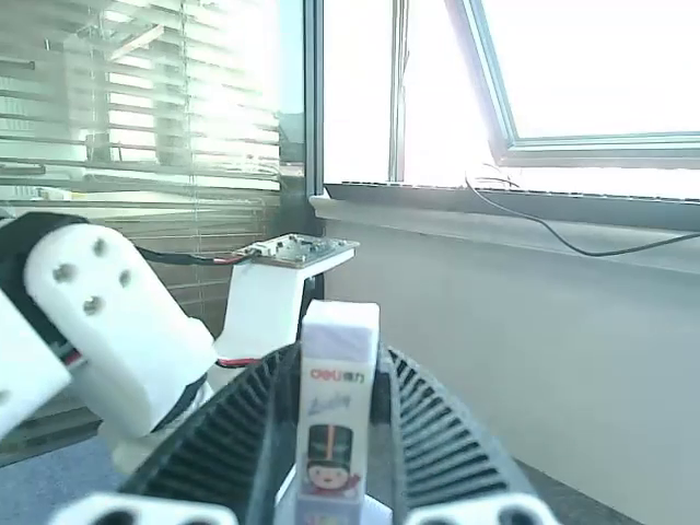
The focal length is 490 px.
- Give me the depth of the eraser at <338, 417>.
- 11.8 centimetres
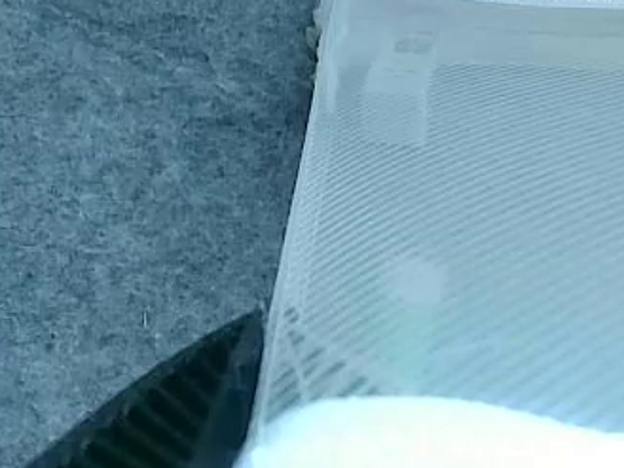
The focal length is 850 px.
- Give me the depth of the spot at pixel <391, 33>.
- 26.8 centimetres
